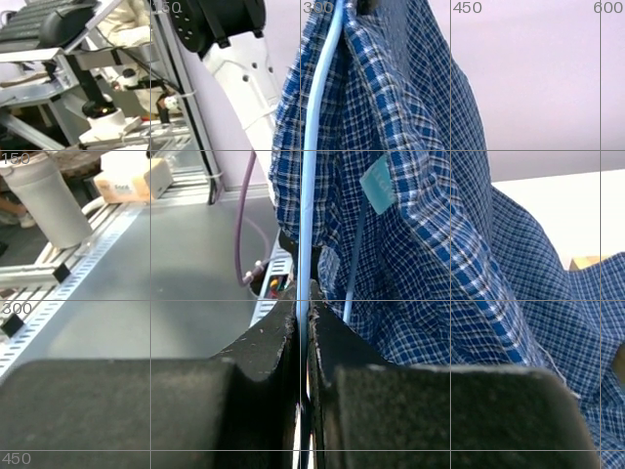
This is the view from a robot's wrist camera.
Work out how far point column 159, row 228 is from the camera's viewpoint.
around 77.3 centimeters
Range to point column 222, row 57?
around 41.9 centimeters
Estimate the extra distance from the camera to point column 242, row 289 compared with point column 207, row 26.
around 17.3 centimeters
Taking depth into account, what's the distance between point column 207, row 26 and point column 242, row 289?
around 35.0 centimeters
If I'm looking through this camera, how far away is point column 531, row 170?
around 75.1 centimeters
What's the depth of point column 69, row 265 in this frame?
around 71.8 centimeters
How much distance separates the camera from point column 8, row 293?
around 67.2 centimeters
